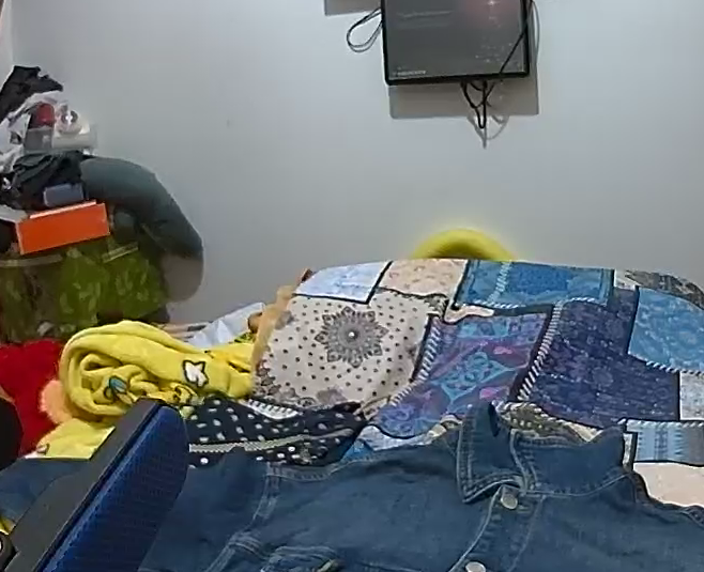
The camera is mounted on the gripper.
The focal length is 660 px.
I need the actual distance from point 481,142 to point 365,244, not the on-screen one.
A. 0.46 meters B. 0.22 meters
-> A.
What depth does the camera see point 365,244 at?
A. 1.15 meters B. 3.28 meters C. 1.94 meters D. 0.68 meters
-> C.
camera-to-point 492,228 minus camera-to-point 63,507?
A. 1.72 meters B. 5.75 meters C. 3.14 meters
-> A.
